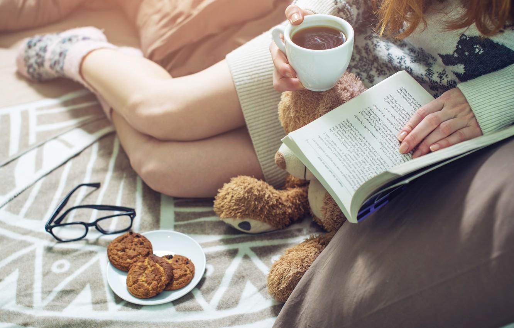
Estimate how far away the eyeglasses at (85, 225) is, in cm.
86.5
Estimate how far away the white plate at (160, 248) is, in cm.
80.1
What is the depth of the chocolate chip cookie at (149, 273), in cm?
73.3
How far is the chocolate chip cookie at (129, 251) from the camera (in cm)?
78.2
